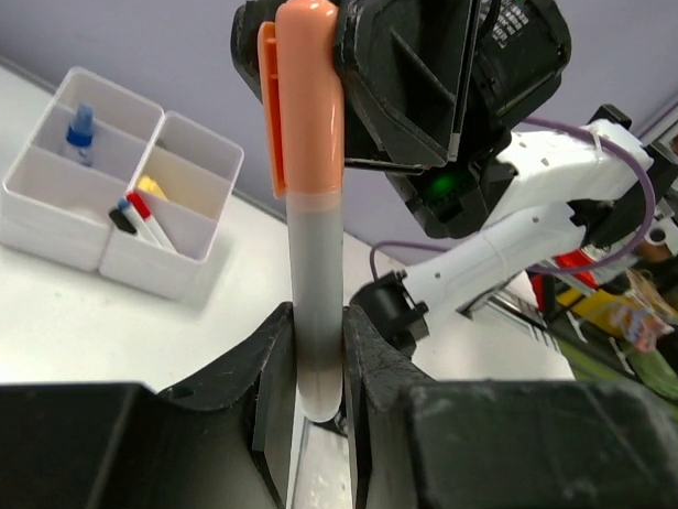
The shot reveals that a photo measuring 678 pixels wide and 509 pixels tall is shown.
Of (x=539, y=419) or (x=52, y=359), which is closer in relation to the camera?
(x=539, y=419)

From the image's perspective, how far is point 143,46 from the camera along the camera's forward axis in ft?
2.037

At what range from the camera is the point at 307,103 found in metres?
0.105

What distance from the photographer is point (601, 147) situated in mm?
374

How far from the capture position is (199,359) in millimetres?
445

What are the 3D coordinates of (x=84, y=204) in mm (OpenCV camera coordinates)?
(-255, -50, 429)

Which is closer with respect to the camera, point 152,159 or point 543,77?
point 543,77

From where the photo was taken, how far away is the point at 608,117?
0.409 meters

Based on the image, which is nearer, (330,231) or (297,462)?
(330,231)

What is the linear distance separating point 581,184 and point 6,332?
51.1 centimetres

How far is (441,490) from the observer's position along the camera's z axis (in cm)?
2.9

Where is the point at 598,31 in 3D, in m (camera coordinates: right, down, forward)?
(0.341, -0.293, 0.568)

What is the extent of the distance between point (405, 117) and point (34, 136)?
0.402m

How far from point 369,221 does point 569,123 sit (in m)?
0.345

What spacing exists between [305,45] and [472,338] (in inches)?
30.00

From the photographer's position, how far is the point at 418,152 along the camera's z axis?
153mm

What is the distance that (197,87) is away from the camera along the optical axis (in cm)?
64.9

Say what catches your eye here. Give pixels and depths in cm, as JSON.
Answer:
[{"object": "containers", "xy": [48, 220], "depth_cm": 39.0}]
